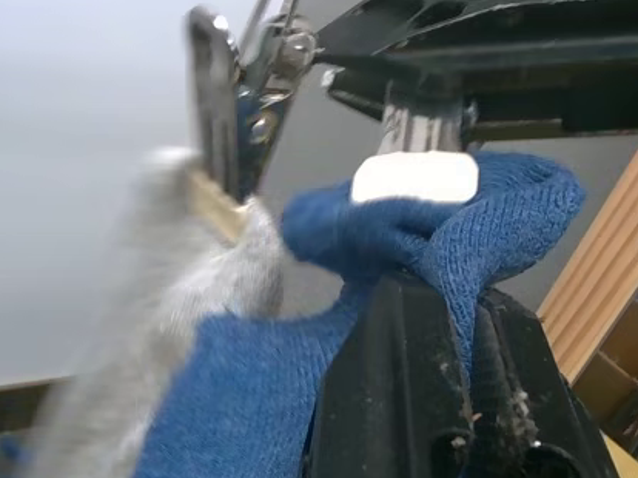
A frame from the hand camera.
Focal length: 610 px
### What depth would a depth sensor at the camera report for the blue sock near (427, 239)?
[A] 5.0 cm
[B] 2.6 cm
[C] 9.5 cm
C

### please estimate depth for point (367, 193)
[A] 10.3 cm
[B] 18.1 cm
A

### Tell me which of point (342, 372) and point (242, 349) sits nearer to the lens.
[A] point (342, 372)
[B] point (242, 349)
A

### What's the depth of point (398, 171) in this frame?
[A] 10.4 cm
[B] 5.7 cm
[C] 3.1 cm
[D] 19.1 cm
A

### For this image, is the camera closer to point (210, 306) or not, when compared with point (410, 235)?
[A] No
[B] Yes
A

